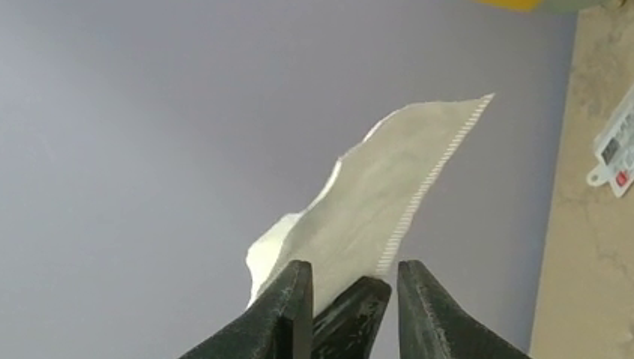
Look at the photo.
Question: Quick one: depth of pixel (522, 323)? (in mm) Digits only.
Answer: 784

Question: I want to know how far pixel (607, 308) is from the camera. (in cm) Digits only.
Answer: 62.4

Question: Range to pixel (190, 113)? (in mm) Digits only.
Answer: 729

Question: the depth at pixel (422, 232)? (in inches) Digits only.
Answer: 30.1

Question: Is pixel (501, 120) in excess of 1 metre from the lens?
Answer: No

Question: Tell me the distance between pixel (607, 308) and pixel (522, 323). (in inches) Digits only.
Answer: 6.7

